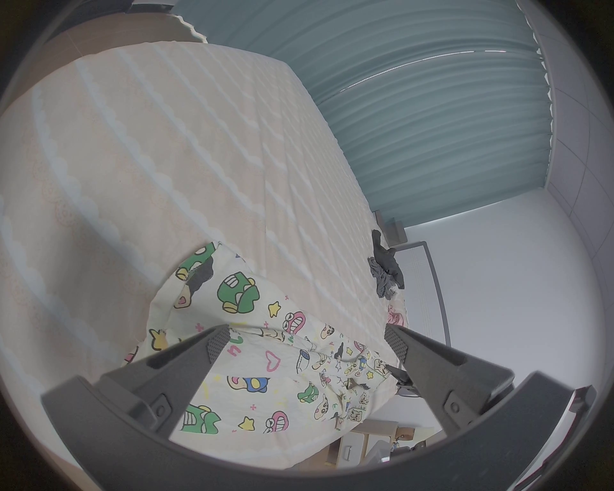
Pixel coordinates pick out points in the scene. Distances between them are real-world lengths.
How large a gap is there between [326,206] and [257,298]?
39.7 cm

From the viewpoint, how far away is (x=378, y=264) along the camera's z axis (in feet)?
2.96

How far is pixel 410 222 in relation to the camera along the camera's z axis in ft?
6.10

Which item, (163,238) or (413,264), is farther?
(413,264)

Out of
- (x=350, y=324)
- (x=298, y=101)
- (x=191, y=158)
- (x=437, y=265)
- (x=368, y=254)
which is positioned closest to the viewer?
(x=191, y=158)

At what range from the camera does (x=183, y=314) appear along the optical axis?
4.88 inches

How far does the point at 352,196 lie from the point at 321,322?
763 mm

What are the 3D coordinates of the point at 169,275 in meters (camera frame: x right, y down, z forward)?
(-0.129, 0.028, 0.128)

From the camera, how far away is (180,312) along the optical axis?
4.82 inches

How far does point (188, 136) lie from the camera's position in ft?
0.55

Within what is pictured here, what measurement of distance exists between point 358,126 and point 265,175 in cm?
130.0

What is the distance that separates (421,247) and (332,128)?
151.7 centimetres

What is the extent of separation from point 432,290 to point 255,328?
171.0 cm

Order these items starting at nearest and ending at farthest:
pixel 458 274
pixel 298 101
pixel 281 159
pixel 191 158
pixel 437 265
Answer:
pixel 191 158
pixel 281 159
pixel 298 101
pixel 458 274
pixel 437 265

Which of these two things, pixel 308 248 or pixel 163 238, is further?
pixel 308 248

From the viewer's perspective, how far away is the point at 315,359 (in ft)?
0.72

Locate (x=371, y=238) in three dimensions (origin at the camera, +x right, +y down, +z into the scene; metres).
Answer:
(0.429, -0.044, 1.054)

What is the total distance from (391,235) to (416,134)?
1163 millimetres

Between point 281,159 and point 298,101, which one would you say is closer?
point 281,159

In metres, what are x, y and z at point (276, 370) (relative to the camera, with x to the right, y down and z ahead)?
(-0.033, 0.136, 0.153)

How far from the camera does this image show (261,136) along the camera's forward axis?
30.1 centimetres

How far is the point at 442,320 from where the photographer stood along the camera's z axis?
110.2 cm

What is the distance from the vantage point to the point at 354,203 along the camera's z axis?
0.89 meters
